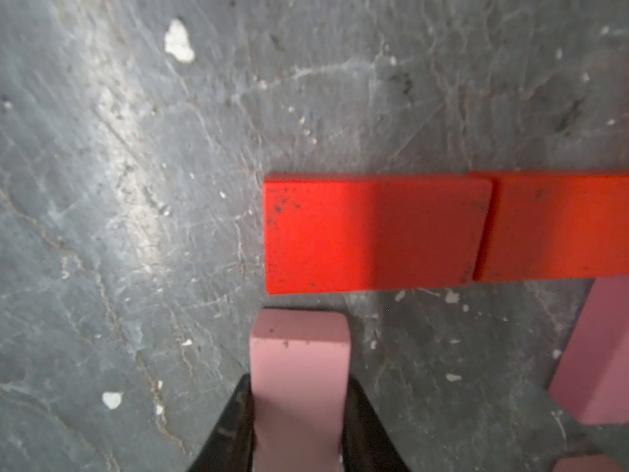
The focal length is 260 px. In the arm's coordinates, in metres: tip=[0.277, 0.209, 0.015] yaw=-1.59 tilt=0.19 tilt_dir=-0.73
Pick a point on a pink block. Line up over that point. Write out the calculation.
Pink block: pixel (300, 345)
Spot straight below the gripper: (302, 387)
Error right in the picture ≈ -0.002 m
Error up in the picture ≈ 0.025 m
Picture right, in the arm's axes = (cos(yaw), sin(yaw)) = (cos(-1.59), sin(-1.59)) = (-0.019, -1.000)
Picture up, in the arm's axes = (-sin(yaw), cos(yaw)) = (1.000, -0.019)
Move = error right · picture right + error up · picture up = -0.002 · (-0.019, -1.000) + 0.025 · (1.000, -0.019) = (0.025, 0.002) m
Target = tip + move = (0.277, 0.209) + (0.025, 0.002) = (0.302, 0.211) m
Distance to move = √(0.025² + 0.002²) = 0.025 m
Lined up to begin with (within 0.02 m)? 0.025 ≥ 0.02, so no
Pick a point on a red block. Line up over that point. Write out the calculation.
Red block: pixel (376, 231)
Spot straight below the gripper: (302, 387)
Error right in the picture ≈ 0.019 m
Error up in the picture ≈ 0.056 m
Picture right, in the arm's axes = (cos(yaw), sin(yaw)) = (cos(-1.59), sin(-1.59)) = (-0.019, -1.000)
Picture up, in the arm's axes = (-sin(yaw), cos(yaw)) = (1.000, -0.019)
Move = error right · picture right + error up · picture up = 0.019 · (-0.019, -1.000) + 0.056 · (1.000, -0.019) = (0.056, -0.020) m
Target = tip + move = (0.277, 0.209) + (0.056, -0.020) = (0.333, 0.189) m
Distance to move = √(0.056² + (-0.020)²) = 0.059 m
Lined up to begin with (within 0.02 m)? 0.059 ≥ 0.02, so no
